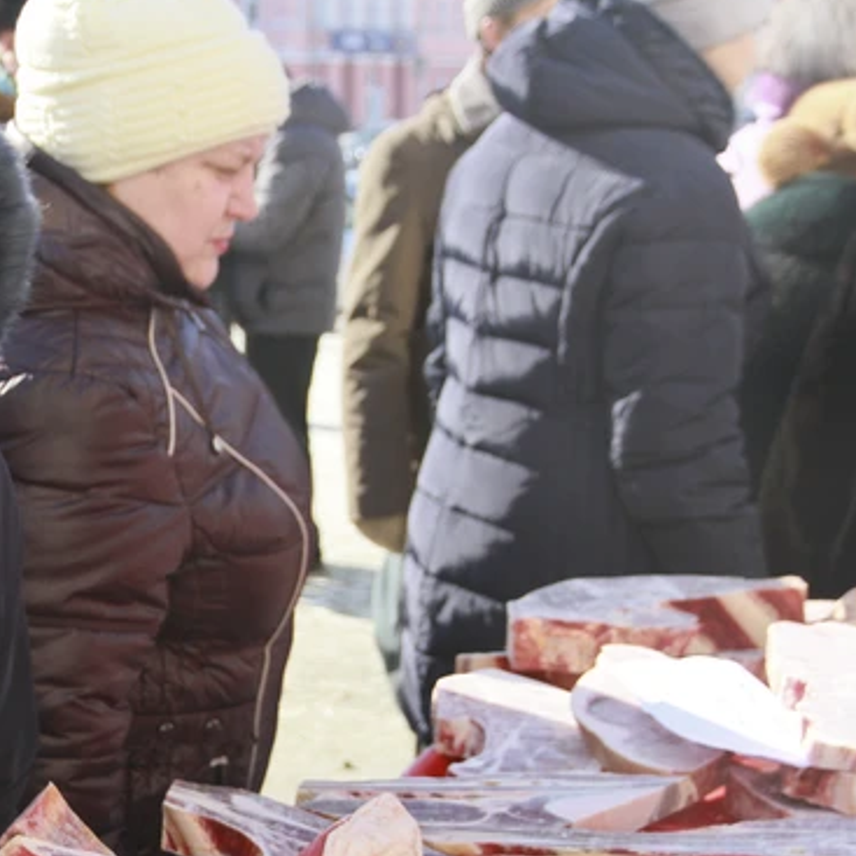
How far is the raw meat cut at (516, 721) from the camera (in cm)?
270.7
